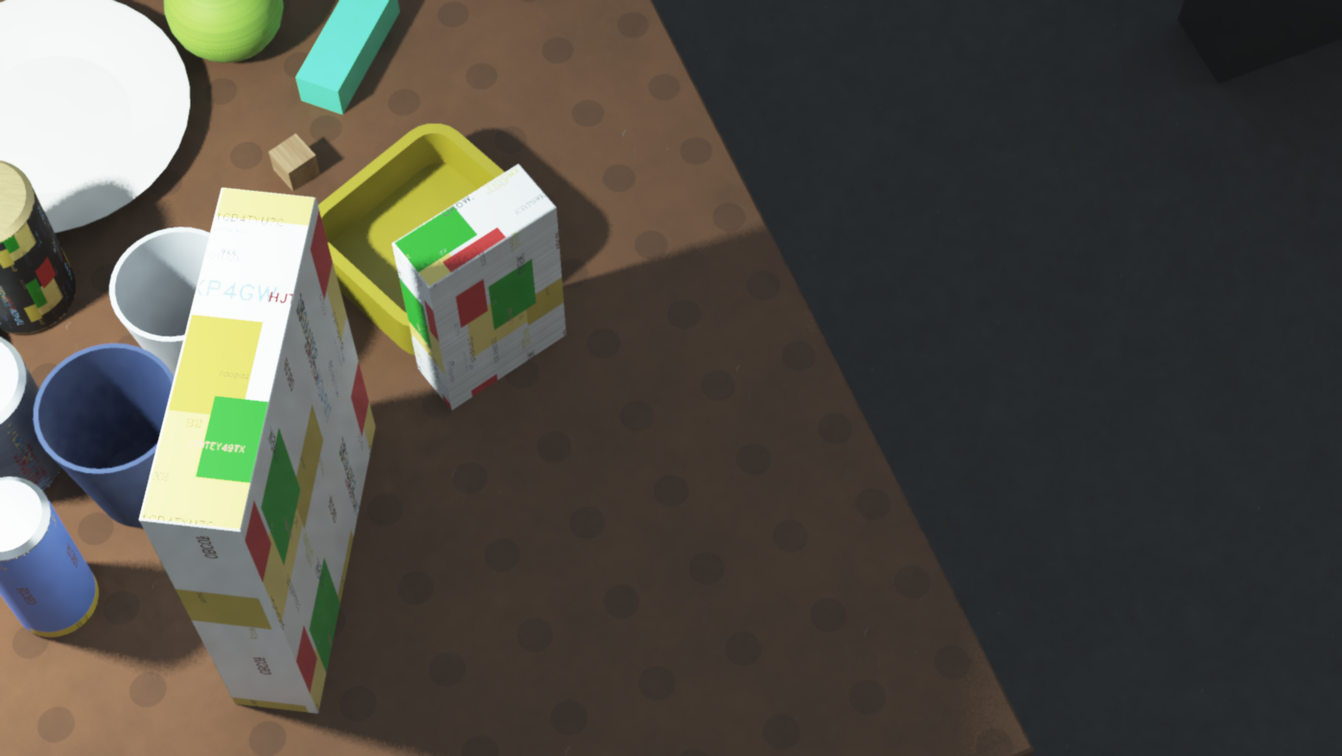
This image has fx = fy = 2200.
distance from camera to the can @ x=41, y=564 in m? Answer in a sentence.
Looking through the camera, the can @ x=41, y=564 is about 1.29m away.
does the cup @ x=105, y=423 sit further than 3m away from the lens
No.
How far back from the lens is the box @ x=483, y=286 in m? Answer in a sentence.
In camera coordinates, the box @ x=483, y=286 has a depth of 1.36m.
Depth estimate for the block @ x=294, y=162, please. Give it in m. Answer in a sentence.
Looking through the camera, the block @ x=294, y=162 is about 1.52m away.
